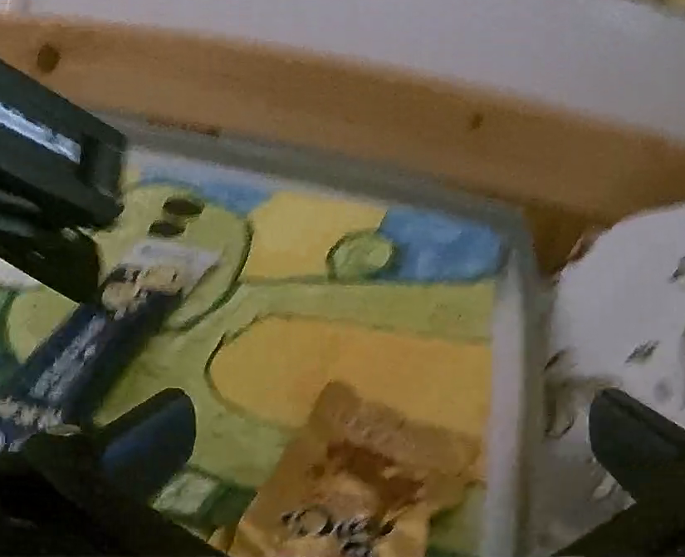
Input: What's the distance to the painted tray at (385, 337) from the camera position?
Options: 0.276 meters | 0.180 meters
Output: 0.276 meters
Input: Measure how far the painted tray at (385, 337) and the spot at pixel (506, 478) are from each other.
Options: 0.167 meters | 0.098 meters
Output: 0.098 meters
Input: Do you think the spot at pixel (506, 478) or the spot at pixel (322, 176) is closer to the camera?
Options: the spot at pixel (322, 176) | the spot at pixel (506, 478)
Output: the spot at pixel (506, 478)
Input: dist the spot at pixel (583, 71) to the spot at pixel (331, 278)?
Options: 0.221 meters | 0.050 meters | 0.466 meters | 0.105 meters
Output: 0.221 meters
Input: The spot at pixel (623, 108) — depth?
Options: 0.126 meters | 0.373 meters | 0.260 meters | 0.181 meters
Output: 0.373 meters
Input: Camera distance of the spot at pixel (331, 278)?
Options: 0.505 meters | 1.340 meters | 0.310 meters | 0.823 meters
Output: 0.310 meters
